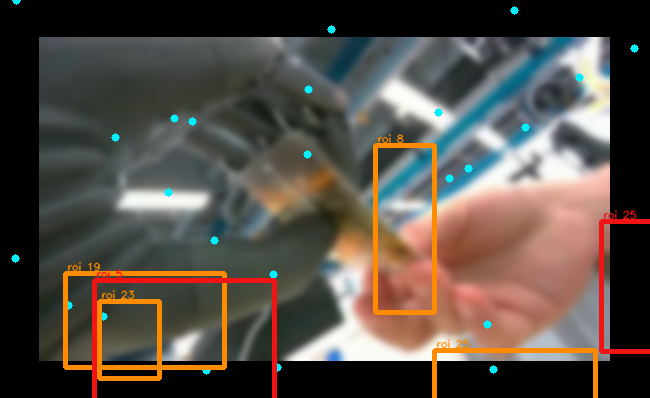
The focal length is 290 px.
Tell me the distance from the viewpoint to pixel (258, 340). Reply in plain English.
Close to 435 mm.
